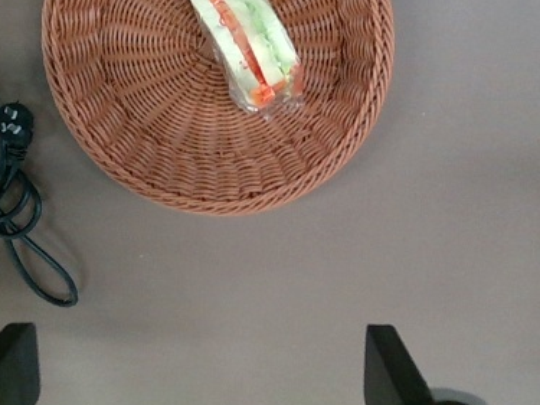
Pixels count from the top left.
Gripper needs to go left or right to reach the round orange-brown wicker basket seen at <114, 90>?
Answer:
Left.
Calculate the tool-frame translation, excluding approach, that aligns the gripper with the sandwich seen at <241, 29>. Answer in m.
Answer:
0.009 metres to the right, then 0.101 metres up.
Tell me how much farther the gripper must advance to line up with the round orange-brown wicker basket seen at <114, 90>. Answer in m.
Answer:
0.373 metres.
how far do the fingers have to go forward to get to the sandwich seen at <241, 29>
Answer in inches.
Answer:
10.7 inches.
